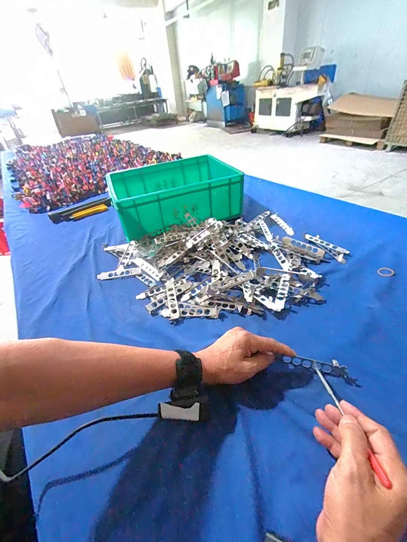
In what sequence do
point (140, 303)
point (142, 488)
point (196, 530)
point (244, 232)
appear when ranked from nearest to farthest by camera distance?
point (196, 530)
point (142, 488)
point (140, 303)
point (244, 232)

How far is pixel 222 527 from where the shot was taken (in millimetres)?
264

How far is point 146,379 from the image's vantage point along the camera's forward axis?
0.306 meters

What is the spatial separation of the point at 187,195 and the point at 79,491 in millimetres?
676

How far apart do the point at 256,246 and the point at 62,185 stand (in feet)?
3.514

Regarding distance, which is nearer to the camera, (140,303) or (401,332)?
(401,332)

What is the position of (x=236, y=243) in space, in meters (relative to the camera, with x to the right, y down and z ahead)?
(0.091, -0.076, 0.682)

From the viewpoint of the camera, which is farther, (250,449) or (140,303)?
(140,303)

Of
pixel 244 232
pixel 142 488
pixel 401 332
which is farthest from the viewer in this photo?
pixel 244 232

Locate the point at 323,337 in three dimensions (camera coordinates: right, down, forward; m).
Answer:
(0.215, 0.120, 0.437)

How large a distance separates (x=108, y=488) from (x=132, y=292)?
0.362 metres

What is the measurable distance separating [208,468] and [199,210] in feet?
2.179

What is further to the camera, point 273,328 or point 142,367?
point 273,328

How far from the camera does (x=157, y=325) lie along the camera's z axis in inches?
19.47

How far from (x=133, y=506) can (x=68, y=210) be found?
103.5 centimetres

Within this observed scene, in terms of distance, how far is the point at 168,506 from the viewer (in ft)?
0.930

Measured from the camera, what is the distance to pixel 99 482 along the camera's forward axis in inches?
12.05

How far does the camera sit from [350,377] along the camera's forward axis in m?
0.377

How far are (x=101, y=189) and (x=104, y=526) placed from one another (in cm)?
122.1

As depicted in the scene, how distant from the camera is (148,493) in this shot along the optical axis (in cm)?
29.5

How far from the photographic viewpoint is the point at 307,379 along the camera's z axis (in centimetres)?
37.8

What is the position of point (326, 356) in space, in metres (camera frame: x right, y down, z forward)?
(0.204, 0.142, 0.406)

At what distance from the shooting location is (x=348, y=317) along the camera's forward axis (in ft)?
1.536
